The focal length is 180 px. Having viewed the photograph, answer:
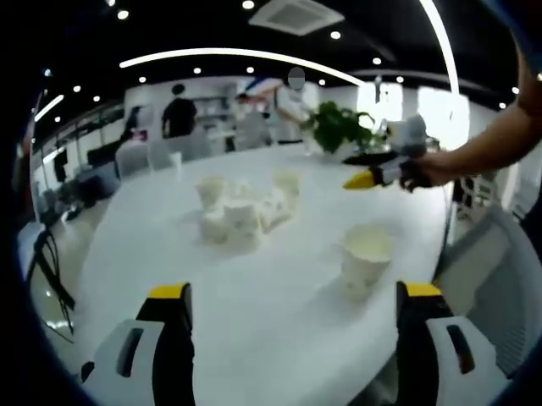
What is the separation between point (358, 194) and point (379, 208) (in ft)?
0.31

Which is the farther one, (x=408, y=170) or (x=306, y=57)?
(x=306, y=57)

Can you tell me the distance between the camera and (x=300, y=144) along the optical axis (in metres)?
1.41

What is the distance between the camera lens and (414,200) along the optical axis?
49.3 centimetres

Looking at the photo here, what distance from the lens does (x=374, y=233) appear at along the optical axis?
0.21 meters

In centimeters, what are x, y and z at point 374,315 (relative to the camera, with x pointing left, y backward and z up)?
(-11.2, -18.5, -14.0)

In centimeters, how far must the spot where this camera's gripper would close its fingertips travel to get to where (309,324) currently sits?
11.1

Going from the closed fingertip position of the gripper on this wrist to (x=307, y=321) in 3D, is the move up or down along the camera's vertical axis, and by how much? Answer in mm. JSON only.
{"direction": "down", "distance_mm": 88}

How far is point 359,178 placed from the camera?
262mm

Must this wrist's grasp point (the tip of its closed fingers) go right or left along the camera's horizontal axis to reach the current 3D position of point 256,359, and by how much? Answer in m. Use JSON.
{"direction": "left", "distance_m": 0.032}

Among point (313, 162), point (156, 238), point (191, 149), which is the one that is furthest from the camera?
point (191, 149)

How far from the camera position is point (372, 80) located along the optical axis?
4202 millimetres

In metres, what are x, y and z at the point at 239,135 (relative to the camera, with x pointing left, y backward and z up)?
(0.788, -2.653, 1.145)

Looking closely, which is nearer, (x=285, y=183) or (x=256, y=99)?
(x=285, y=183)

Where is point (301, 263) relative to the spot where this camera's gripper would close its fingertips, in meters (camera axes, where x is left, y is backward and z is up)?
(-0.024, -0.155, -0.039)

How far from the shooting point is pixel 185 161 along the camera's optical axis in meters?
1.14

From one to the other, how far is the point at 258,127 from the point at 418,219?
2.59 metres

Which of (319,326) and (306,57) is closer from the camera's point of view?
(319,326)

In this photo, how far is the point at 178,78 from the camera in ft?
10.28

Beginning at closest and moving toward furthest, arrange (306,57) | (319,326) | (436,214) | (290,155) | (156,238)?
(319,326) < (156,238) < (436,214) < (290,155) < (306,57)

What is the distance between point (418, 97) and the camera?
135.22 inches

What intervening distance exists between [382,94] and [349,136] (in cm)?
177.6

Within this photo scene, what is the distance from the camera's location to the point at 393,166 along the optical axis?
0.26 metres

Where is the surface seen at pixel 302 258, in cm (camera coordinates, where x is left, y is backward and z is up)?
(-2.3, -28.9, -8.4)

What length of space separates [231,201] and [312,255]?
6.32 inches

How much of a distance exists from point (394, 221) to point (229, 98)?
546.7 centimetres

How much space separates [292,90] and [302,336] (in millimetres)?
1894
